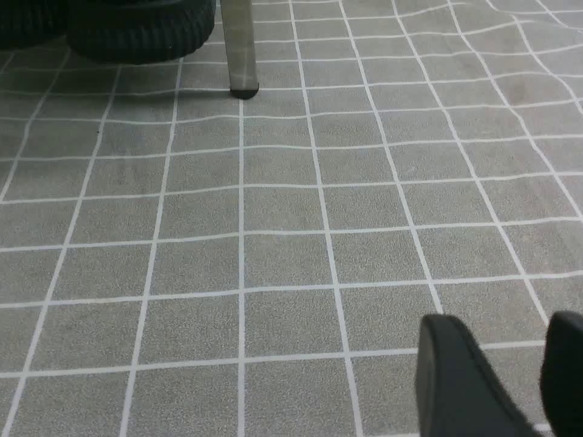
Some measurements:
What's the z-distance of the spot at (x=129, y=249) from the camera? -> Estimated at 0.300 m.
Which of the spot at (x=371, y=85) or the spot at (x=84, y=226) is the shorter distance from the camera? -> Should be the spot at (x=84, y=226).
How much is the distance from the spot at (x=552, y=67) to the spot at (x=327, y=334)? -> Approximately 0.310 m.
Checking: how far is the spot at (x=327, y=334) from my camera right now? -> Approximately 0.258 m.
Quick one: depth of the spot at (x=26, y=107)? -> Approximately 0.404 m.
